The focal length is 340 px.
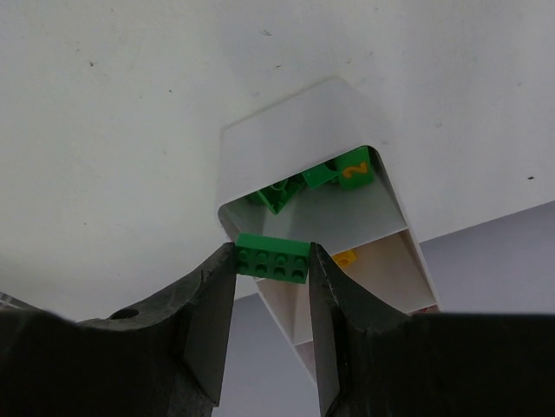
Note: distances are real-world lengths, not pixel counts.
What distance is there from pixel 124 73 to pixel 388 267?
199 millimetres

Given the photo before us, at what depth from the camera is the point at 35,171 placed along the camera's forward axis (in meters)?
0.24

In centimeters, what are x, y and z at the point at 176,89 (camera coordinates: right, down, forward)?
(-6.5, -7.0, 20.4)

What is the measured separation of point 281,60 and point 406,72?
7.9 centimetres

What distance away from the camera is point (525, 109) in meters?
0.24

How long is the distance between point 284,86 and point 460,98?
4.75 inches

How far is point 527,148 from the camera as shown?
10.62 inches

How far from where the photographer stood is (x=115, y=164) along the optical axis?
240mm

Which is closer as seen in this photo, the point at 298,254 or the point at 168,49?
the point at 298,254

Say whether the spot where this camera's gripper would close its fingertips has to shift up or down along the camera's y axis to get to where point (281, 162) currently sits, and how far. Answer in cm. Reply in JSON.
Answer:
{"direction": "up", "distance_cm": 4.2}

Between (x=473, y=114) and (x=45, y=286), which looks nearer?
(x=473, y=114)

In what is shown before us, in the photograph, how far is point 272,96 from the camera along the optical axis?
21.5 cm

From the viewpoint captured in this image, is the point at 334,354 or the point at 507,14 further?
the point at 507,14

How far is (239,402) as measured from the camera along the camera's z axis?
36.4 centimetres

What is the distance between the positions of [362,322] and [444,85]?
0.21 m

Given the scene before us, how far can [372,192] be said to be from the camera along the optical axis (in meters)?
0.20

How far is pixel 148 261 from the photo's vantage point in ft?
1.07

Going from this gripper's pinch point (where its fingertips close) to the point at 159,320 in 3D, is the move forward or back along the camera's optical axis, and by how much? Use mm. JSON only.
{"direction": "back", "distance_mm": 84}

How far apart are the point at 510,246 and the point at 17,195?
445mm

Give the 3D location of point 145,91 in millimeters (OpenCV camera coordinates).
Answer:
(-84, -69, 203)

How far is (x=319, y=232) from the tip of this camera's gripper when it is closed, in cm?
5.7

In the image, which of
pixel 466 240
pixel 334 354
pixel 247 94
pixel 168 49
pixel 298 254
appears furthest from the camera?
pixel 466 240

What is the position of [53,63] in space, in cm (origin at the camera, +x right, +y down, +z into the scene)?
(-12.8, -7.9, 18.6)

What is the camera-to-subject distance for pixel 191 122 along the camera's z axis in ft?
0.73

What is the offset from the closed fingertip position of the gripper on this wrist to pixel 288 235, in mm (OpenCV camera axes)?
(8, -1, 59)

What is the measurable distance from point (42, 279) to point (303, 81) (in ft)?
1.03

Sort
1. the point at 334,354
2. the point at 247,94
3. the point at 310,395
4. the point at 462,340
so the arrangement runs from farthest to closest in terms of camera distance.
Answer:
the point at 310,395 > the point at 247,94 > the point at 334,354 > the point at 462,340
